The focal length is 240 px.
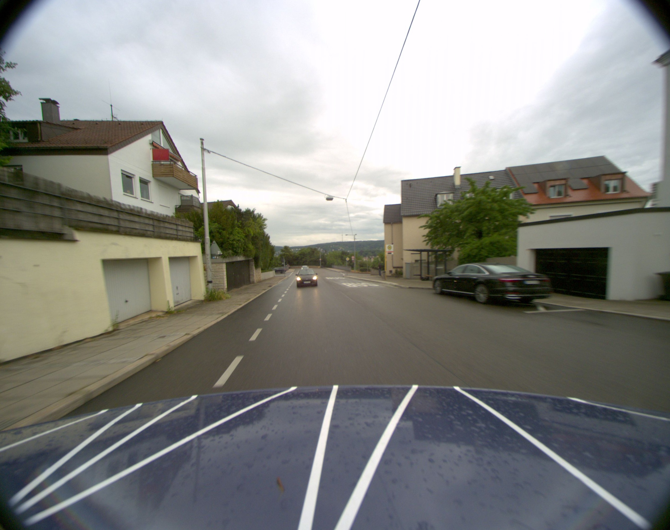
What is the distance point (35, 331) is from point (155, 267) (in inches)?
172

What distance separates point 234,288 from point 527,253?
19118 millimetres

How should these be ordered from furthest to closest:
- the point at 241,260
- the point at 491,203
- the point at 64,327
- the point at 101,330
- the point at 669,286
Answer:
the point at 241,260 > the point at 491,203 > the point at 669,286 > the point at 101,330 > the point at 64,327

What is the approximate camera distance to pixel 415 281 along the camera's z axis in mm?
19833

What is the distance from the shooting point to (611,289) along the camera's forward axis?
833 centimetres

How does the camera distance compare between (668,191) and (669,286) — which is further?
(668,191)

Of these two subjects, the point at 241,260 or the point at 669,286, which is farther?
the point at 241,260

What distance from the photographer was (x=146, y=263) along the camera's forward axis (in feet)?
28.1

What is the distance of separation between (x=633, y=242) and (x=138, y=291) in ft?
54.8

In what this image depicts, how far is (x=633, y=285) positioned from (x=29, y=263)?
52.9 feet

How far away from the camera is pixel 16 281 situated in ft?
14.2

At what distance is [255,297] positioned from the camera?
45.5 ft

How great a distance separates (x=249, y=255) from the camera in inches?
829

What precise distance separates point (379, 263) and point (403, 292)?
22.2 m

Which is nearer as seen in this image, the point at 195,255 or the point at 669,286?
the point at 669,286

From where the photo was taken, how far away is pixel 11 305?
423 centimetres

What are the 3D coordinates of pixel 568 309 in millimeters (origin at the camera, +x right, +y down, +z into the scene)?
(7467, 1346, 7584)

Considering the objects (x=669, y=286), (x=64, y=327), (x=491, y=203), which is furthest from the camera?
(x=491, y=203)

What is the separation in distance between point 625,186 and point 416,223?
17.5 meters

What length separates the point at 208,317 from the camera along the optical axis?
28.6 ft

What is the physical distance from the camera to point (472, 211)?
1546 cm

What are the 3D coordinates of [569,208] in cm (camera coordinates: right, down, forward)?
(2106, -534, 2123)

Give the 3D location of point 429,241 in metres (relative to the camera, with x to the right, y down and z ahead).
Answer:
(8.17, -2.28, 20.63)
